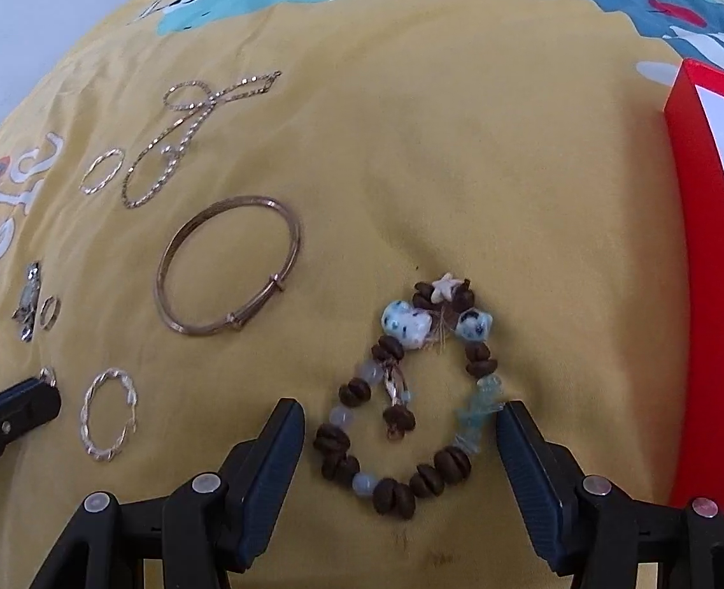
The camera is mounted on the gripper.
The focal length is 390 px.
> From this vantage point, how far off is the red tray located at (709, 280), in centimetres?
about 9.3 centimetres
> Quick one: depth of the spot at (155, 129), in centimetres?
about 22.2 centimetres
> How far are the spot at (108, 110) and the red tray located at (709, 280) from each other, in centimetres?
about 41.6 centimetres
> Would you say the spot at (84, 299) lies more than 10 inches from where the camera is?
no
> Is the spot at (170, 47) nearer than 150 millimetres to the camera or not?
no
